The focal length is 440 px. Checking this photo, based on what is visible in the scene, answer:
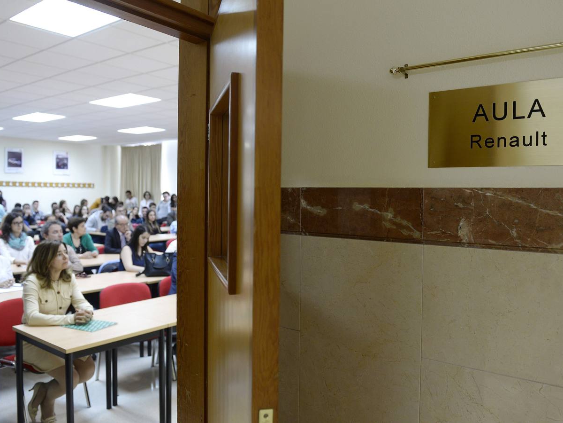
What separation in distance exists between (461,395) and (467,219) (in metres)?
0.55

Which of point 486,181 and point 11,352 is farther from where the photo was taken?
point 11,352

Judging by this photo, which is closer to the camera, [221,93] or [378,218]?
[221,93]

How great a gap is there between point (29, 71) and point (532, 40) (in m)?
6.83

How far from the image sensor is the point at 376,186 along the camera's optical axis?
1.51 metres

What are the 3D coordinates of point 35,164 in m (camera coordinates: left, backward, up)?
(8.98, -16.13, 1.73)

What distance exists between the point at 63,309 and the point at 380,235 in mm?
3109

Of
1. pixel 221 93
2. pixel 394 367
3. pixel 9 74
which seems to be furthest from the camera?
pixel 9 74

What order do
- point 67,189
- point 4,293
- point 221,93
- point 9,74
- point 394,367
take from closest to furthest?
point 221,93, point 394,367, point 4,293, point 9,74, point 67,189

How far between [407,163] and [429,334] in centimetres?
56

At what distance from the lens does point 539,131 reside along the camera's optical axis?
1.24m

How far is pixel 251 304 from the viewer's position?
0.88m

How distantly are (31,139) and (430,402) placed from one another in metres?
17.7

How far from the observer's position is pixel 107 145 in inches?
699

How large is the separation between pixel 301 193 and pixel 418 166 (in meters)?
0.46

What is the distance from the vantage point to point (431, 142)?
1.40m

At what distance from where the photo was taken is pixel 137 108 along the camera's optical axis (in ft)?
29.3

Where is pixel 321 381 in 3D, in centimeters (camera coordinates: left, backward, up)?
(-15, -163, -64)

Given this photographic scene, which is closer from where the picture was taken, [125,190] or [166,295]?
[166,295]

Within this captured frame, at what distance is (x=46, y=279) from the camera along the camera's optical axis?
11.8 ft

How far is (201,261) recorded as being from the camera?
169 cm

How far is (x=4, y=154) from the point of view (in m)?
15.4

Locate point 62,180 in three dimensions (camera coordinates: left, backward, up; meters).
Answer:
(8.44, -16.96, 1.20)
